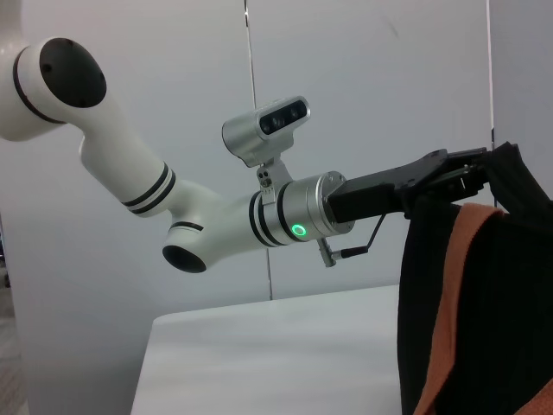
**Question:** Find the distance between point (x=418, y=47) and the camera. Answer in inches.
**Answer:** 34.0

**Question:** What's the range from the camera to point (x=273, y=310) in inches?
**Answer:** 31.4

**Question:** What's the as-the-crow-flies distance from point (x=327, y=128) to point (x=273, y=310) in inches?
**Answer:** 12.0

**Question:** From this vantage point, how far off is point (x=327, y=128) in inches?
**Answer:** 33.7

